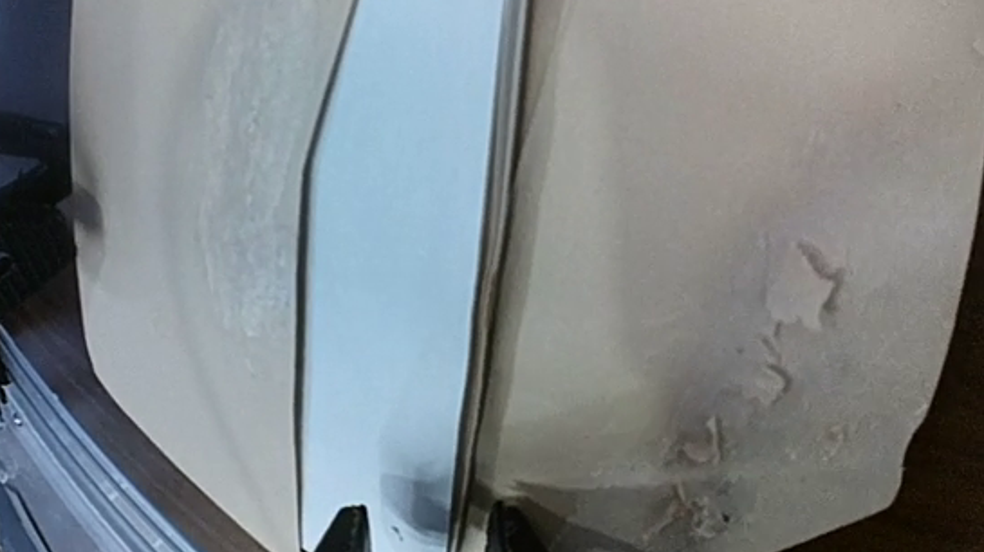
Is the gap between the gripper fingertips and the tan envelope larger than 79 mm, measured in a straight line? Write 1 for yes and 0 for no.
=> 1
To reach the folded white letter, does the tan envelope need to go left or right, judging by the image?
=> right
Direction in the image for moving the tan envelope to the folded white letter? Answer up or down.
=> down
